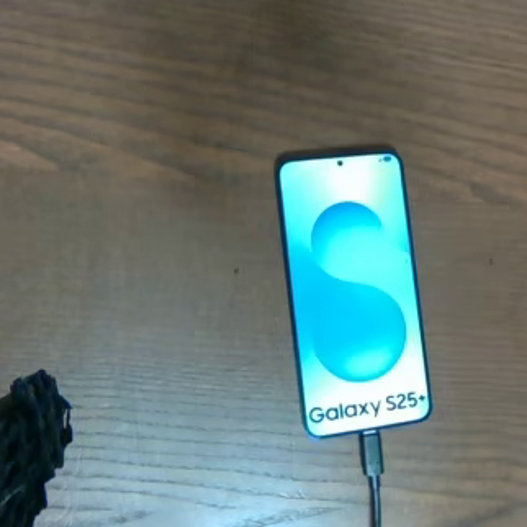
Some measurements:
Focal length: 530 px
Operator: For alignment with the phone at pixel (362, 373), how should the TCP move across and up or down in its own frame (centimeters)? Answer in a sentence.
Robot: To line the gripper up with the phone at pixel (362, 373) in its own frame, it should move 3.4 cm to the right and 13.2 cm down.
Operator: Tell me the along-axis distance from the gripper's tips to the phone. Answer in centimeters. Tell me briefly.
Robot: 16.4 cm.
